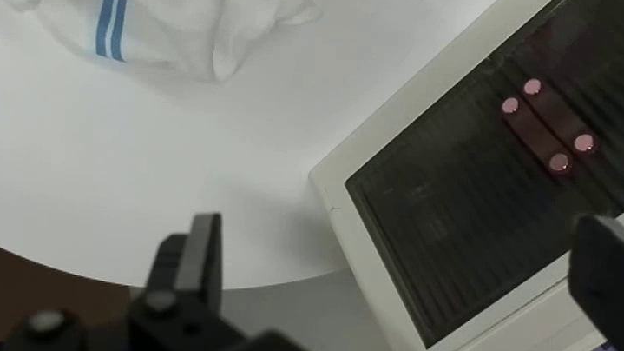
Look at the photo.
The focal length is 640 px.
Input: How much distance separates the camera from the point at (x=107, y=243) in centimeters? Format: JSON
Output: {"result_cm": 75.0}
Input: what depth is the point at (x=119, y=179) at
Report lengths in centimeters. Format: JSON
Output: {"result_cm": 68.0}
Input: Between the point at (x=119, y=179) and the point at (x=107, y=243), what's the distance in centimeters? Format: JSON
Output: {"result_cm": 11.0}
